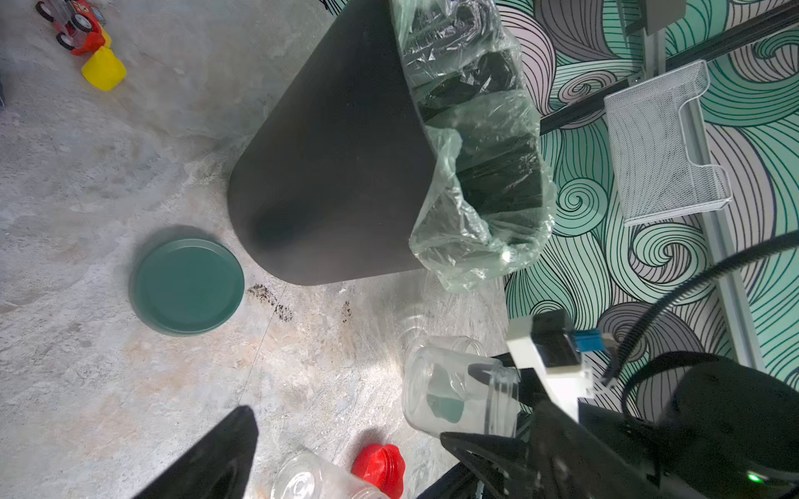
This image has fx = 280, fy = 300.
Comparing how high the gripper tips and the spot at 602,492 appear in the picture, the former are higher.
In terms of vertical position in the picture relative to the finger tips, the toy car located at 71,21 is further up.
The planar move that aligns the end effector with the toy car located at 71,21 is 24.5cm to the left and 14.1cm up.
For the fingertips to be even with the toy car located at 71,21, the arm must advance 20.3cm.
